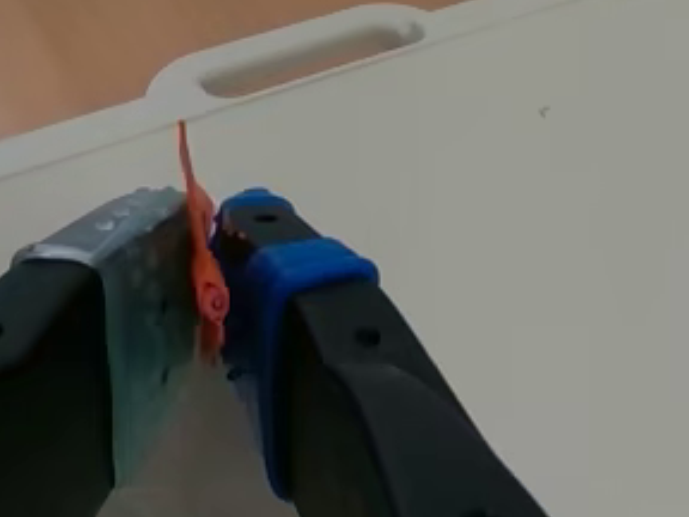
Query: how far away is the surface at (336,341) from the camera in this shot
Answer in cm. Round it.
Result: ~9 cm.
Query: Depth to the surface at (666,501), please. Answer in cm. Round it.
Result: ~30 cm.
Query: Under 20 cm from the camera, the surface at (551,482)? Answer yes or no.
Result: No.
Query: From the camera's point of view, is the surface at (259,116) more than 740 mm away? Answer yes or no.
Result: No.
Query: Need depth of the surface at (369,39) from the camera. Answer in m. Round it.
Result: ~0.42 m.
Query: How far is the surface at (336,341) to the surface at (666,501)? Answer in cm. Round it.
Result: ~24 cm.
